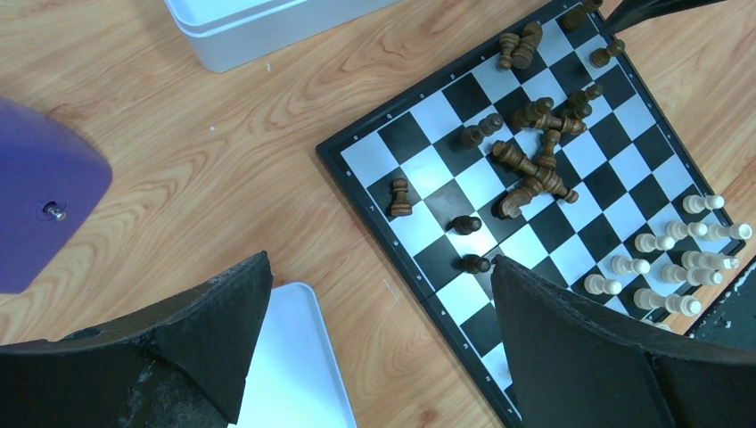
<question>What forward advance puts the fingertips level with the black-and-white checkered board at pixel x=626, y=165? Answer in meters.</question>
<answer>0.166</answer>
<question>How far do the fingertips need to slide left or right to match up with the black-and-white checkered board? Answer in meters. Count right as positive.</question>
<answer>+0.212</answer>
